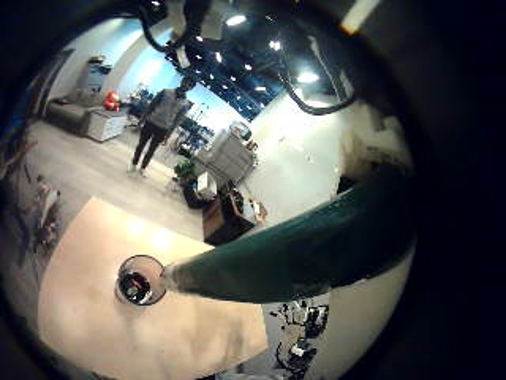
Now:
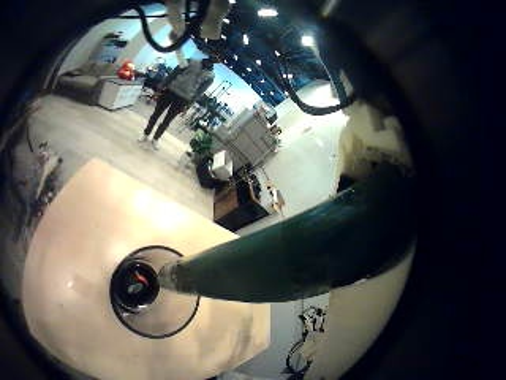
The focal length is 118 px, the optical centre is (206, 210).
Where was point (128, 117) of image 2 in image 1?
[116, 148]
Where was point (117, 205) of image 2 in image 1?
[115, 233]
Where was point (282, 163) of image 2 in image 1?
[262, 177]
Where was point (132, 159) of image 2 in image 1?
[122, 188]
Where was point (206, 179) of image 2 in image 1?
[193, 201]
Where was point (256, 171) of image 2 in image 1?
[239, 187]
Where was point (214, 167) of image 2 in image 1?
[199, 188]
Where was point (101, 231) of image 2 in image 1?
[106, 254]
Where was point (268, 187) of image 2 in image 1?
[250, 201]
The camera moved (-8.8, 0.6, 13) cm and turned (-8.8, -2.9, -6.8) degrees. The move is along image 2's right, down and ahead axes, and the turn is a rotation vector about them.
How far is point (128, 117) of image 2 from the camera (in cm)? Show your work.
Same point in image 1: (116, 148)
Lens distortion: too large to triangulate
Estimated depth ≈ 158.2 cm
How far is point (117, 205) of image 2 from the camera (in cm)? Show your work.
Same point in image 1: (115, 233)
Lens distortion: too large to triangulate
Estimated depth ≈ 34.5 cm
